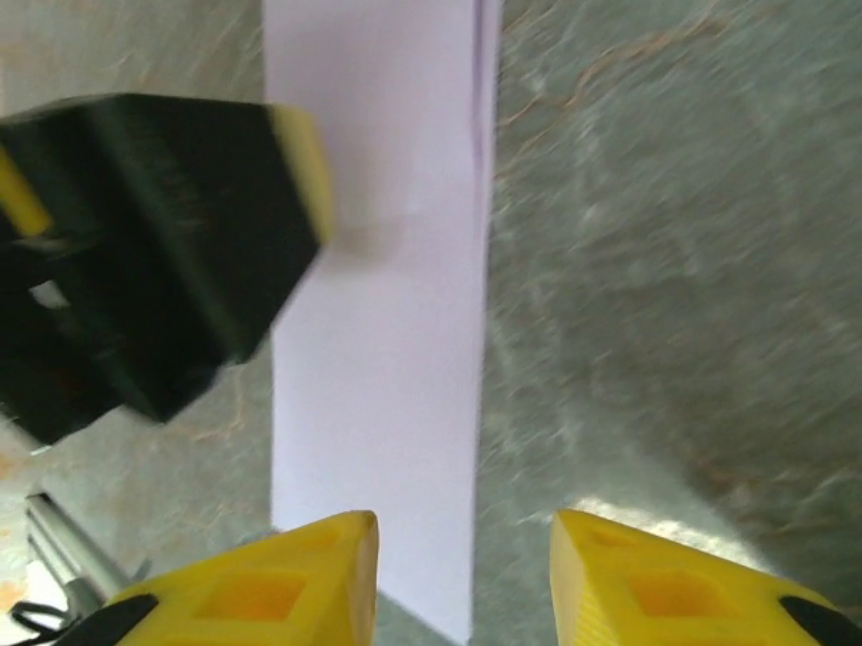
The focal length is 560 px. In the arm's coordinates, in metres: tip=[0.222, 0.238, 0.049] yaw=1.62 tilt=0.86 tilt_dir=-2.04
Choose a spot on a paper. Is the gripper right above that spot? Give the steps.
Paper: pixel (393, 65)
Spot straight below the gripper: (586, 483)
Offset right in the picture ~ -0.061 m
Offset up in the picture ~ 0.102 m
Picture right, in the arm's axes = (cos(yaw), sin(yaw)) = (cos(1.62), sin(1.62)) = (-0.049, 0.999)
Picture up, in the arm's axes = (-sin(yaw), cos(yaw)) = (-0.999, -0.049)
Move = offset right * picture right + offset up * picture up = -0.061 * (-0.049, 0.999) + 0.102 * (-0.999, -0.049) = (-0.099, -0.066) m
Target = tip + move = (0.222, 0.238) + (-0.099, -0.066) = (0.123, 0.172) m
Distance to move = sqrt((-0.099)**2 + (-0.066)**2) = 0.119 m
Lined up (within 0.02 m)? 0.119 >= 0.02, so no
